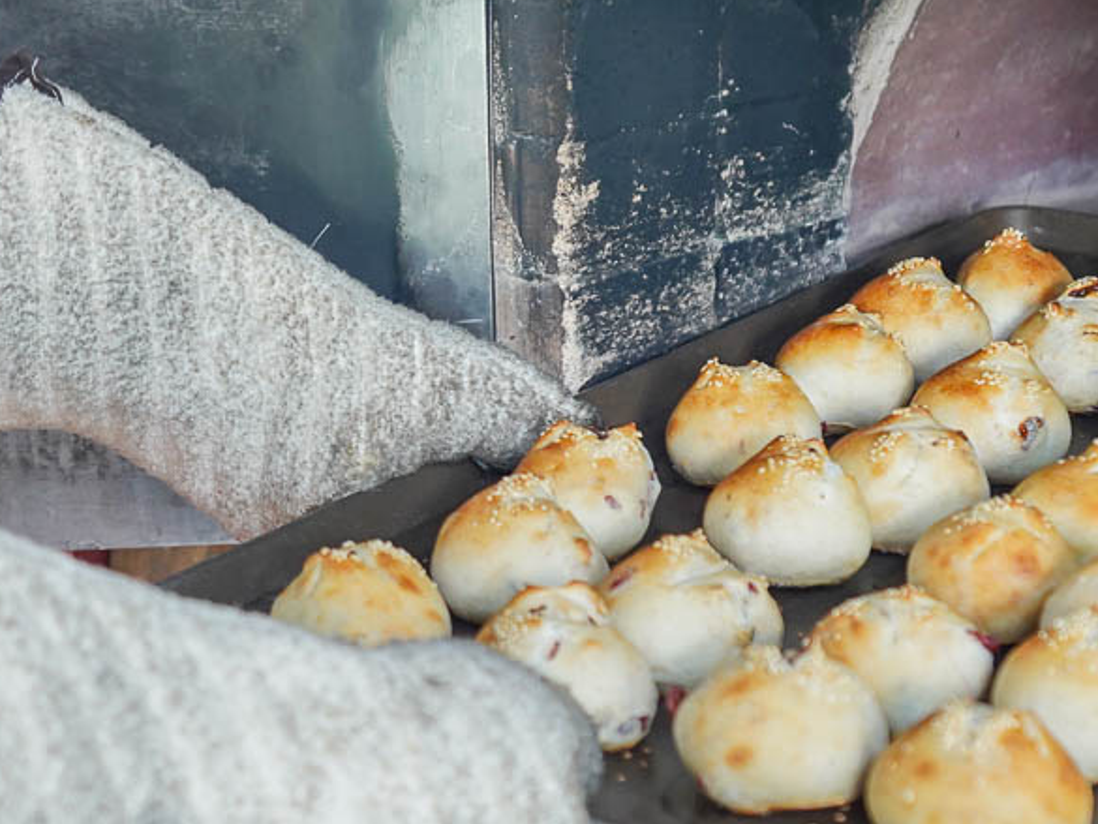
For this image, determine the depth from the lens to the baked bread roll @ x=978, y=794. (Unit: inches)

34.1 inches

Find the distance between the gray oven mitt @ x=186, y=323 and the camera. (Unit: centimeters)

111.8 centimeters

